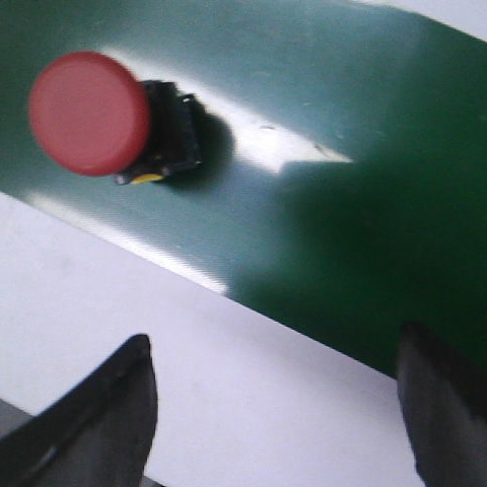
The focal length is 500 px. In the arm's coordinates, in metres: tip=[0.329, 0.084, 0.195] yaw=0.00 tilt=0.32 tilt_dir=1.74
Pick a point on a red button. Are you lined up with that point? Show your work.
Red button: pixel (102, 116)
Where the gripper would land: (294, 292)
Gap right in the picture ≈ -0.057 m
Gap up in the picture ≈ 0.069 m
Picture right, in the arm's axes = (cos(yaw), sin(yaw)) = (cos(0.00), sin(0.00)) = (1.000, 0.000)
Picture up, in the arm's axes = (-sin(yaw), cos(yaw)) = (0.000, 1.000)
Move = gap right × picture right + gap up × picture up = -0.057 × (1.000, 0.000) + 0.069 × (0.000, 1.000) = (-0.057, 0.069) m
Target = tip + move = (0.329, 0.084) + (-0.057, 0.069) = (0.272, 0.153) m
Length of the move = √((-0.057)² + 0.069²) = 0.089 m
Lined up (within 0.02 m)? 0.089 ≥ 0.02, so no
